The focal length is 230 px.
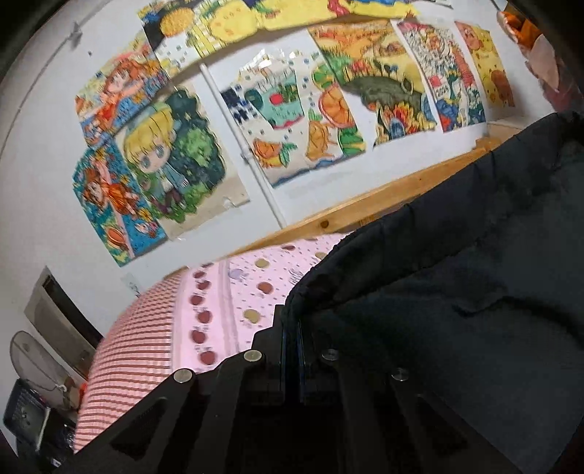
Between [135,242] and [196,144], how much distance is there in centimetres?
34.5

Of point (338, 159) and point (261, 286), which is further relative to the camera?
point (338, 159)

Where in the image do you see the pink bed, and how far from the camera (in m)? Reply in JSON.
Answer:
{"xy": [226, 292], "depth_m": 0.275}

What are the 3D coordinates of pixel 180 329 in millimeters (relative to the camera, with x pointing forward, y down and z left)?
(227, 89, 125)

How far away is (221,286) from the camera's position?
0.280 metres

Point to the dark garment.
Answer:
(456, 292)

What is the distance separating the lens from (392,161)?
1.708 ft

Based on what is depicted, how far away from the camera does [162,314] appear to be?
246mm

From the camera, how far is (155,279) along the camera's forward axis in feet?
2.062

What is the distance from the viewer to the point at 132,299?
67.0 cm

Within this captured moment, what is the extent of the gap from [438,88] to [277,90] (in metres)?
0.477

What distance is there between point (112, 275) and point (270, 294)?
27.23 inches

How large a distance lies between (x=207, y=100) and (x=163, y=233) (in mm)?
371

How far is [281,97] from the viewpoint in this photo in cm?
43.3

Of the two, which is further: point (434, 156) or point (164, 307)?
point (434, 156)

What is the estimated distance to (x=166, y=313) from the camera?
246 millimetres

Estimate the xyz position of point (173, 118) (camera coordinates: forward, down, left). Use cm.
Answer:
(42.4, -32.8, 28.0)

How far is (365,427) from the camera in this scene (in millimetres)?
40

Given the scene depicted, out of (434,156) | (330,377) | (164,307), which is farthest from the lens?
(434,156)
